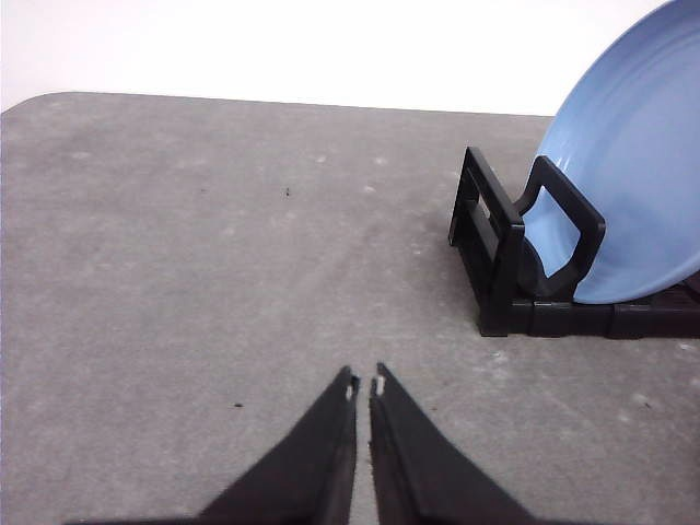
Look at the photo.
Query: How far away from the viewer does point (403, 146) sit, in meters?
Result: 0.591
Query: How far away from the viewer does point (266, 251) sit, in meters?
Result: 0.379
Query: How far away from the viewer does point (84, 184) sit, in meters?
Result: 0.453
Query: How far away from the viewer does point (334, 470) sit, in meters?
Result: 0.080
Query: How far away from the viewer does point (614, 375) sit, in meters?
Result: 0.291
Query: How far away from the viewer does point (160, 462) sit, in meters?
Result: 0.226
